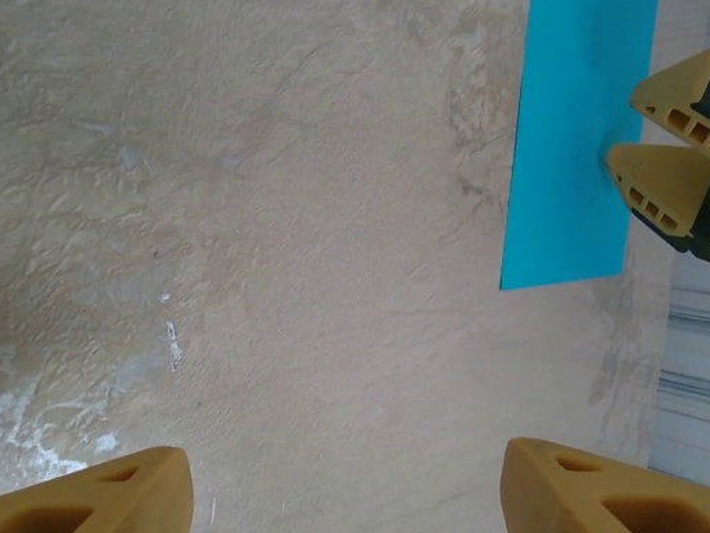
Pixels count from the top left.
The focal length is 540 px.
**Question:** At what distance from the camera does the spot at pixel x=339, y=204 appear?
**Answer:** Depth: 16.6 centimetres.

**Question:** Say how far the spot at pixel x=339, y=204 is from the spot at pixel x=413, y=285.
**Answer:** 5.2 centimetres

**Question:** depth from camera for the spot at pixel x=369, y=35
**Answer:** About 16.6 centimetres.

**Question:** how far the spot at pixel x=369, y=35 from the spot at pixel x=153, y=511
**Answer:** Approximately 14.3 centimetres.

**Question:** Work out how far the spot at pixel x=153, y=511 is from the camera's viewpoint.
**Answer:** 7.7 centimetres.

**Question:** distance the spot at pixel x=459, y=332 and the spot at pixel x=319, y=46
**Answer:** approx 13.3 centimetres

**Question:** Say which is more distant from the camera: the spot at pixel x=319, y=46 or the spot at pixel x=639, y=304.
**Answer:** The spot at pixel x=639, y=304, by depth.

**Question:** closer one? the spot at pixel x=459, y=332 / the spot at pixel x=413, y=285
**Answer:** The spot at pixel x=413, y=285 is nearer.

